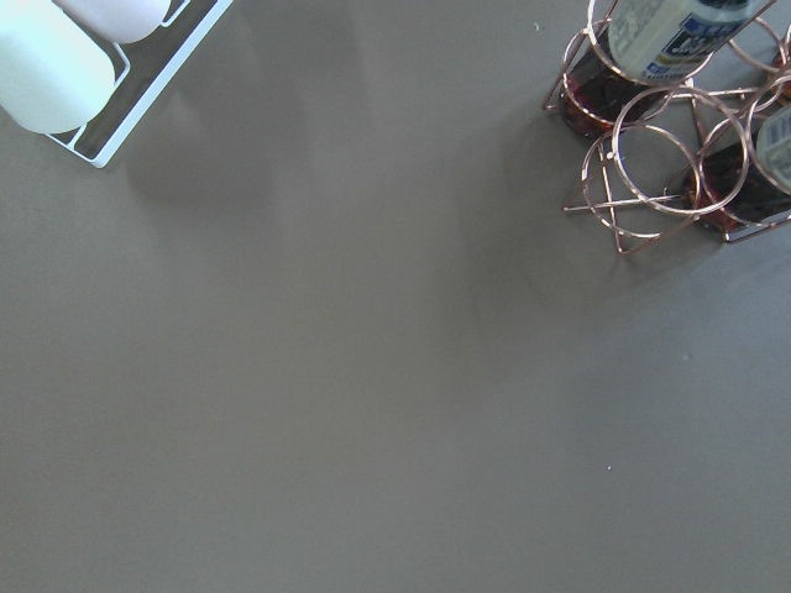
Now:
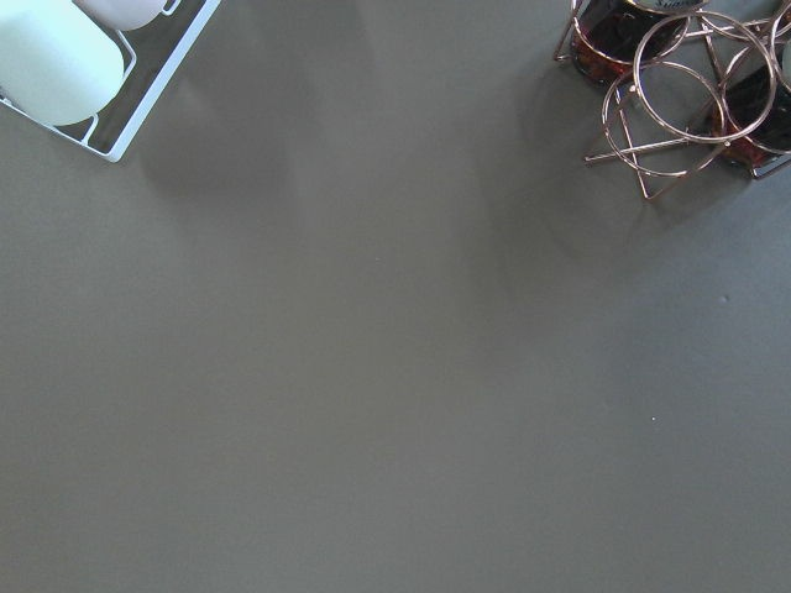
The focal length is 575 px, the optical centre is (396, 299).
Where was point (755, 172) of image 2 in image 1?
[728, 236]
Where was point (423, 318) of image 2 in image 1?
[392, 351]
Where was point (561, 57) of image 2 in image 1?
[550, 107]
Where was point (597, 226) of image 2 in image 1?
[570, 276]
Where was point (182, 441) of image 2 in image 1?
[142, 454]
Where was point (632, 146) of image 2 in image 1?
[611, 200]
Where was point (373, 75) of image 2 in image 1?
[365, 106]
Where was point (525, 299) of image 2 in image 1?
[494, 341]
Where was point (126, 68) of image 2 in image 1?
[118, 78]
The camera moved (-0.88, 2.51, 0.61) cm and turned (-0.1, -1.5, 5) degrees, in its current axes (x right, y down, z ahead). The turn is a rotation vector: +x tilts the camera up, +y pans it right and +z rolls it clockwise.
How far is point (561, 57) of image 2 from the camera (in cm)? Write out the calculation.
Match in image 1: (550, 107)
Lens distortion: small
Without the rotation = (550, 107) rotated by (0.1, 1.5, -5) degrees = (549, 91)
Disparity in y = 91 − 57 = 34 px
Pixels from centre = 91 − 299 = -208 px
Depth = (focal length × move down − pixels from centre × move ahead) ÷ disparity = (575 × 2.51 − (-208) × 0.61) ÷ 34 = (1443.25 − (-126.88)) ÷ 34 = 1570.13 ÷ 34 = 46.2 cm
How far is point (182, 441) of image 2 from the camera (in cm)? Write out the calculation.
Match in image 1: (142, 454)
Lens distortion: small
Without the rotation = (142, 454) rotated by (0.1, 1.5, -5) degrees = (174, 472)
Disparity in y = 472 − 441 = 31 px
Pixels from centre = 472 − 299 = 173 px
Depth = (focal length × move down − pixels from centre × move ahead) ÷ disparity = (575 × 2.51 − 173 × 0.61) ÷ 31 = (1443.25 − 105.53) ÷ 31 = 1337.72 ÷ 31 = 43.2 cm
